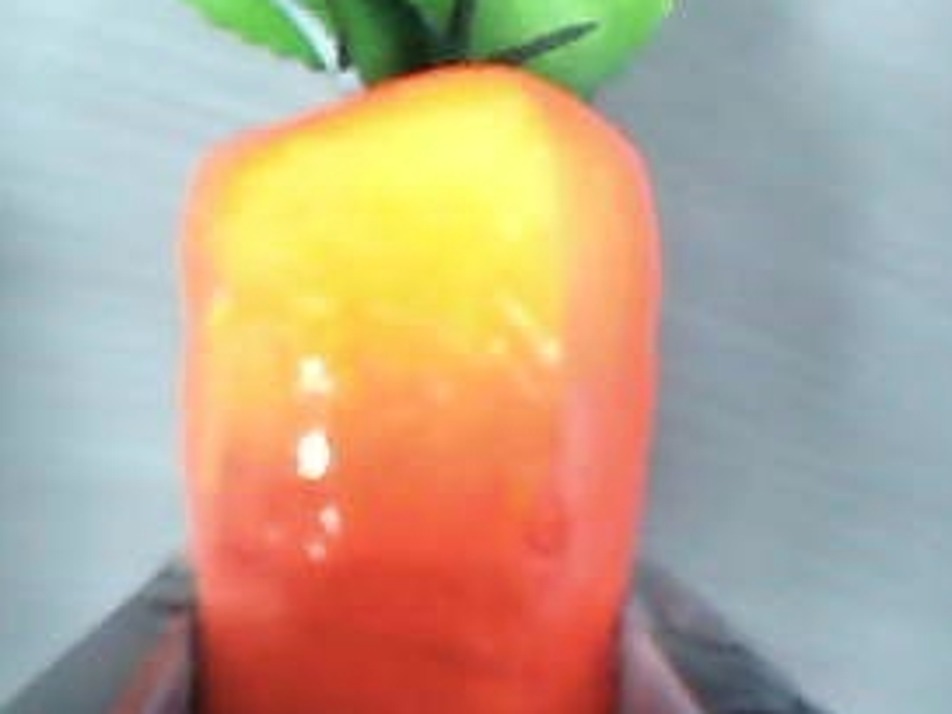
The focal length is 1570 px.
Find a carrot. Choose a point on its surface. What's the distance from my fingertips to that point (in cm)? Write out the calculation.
Where the fingertips would meet: at (408, 597), depth ≈ 13.4 cm
Carrot: at (425, 264), depth ≈ 10.5 cm
Forward = object depth - fingertip depth = 10.5 - 13.4 = -2.9 cm
Right of the fingertips ≈ 0.1 cm
Down from the fingertips ≈ -2.8 cm
Distance = sqrt(forward^2 + right^2 + down^2) = sqrt((-2.9)^2 + 0.1^2 + (-2.8)^2) = 4.0 cm
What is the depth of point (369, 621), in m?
0.10
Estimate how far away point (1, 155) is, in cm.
19.0
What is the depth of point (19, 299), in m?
0.19
